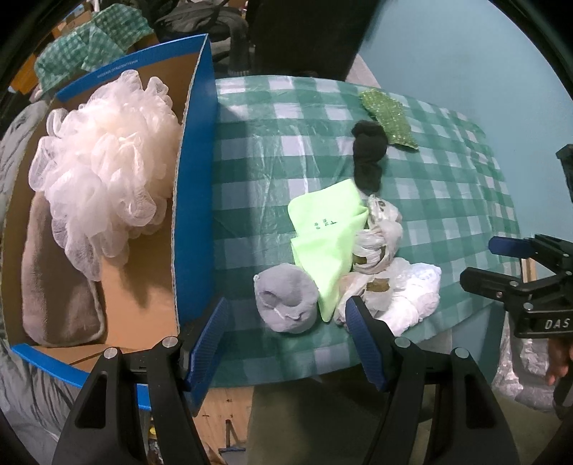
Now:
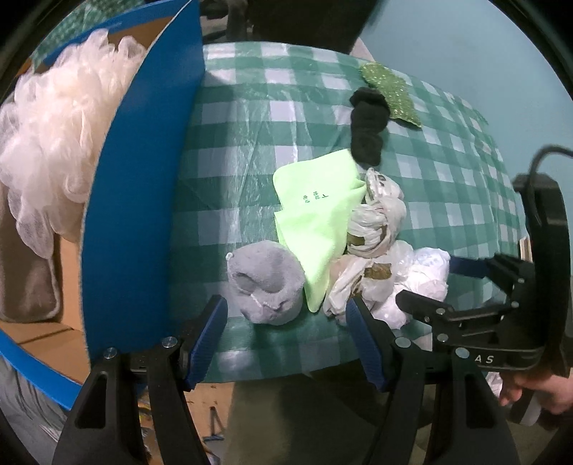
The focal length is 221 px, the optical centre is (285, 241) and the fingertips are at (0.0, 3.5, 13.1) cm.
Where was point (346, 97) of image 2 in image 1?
[348, 127]
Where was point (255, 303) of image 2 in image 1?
[278, 316]
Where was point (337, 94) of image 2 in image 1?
[340, 125]
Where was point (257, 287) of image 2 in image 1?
[280, 302]
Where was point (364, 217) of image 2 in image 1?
[366, 240]
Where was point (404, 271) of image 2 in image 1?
[402, 284]
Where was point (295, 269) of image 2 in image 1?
[311, 286]
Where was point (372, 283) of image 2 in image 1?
[373, 295]
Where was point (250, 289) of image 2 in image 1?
[274, 304]
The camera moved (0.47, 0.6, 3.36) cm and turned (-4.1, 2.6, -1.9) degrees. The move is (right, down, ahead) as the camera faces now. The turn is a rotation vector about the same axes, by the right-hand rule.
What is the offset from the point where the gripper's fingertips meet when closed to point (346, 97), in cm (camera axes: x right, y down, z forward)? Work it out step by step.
Match in image 1: (348, 127)
Lens distortion: too large to triangulate
Depth ≈ 21.8 cm
Right of the camera ≈ 7.4 cm
Down from the camera ≈ -17.5 cm
Offset = (right, down, depth) - fingertips = (7.4, -17.5, 21.8) - (0.0, 3.5, 13.1) = (7.4, -21.0, 8.7) cm
Between the fingers? no
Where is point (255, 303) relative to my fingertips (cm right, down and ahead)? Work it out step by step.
Match in image 1: (278, 316)
Lens distortion: too large to triangulate
Depth ≈ 13.8 cm
Right of the camera ≈ -1.9 cm
Down from the camera ≈ 4.1 cm
Offset = (right, down, depth) - fingertips = (-1.9, 4.1, 13.8) - (0.0, 3.5, 13.1) = (-1.9, 0.6, 0.7) cm
Between the fingers? maybe
